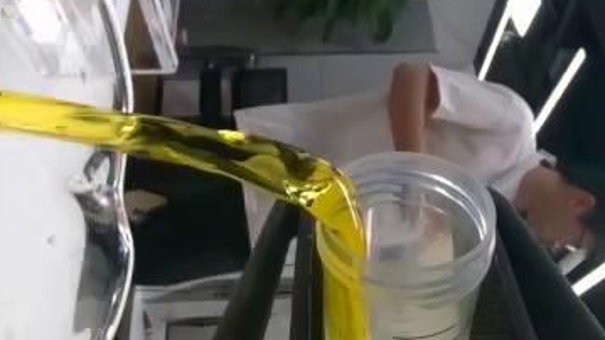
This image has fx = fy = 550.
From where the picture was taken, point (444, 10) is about 4.38 meters away.
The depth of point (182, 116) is 3.32 meters.
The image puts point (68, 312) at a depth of 0.34 meters.
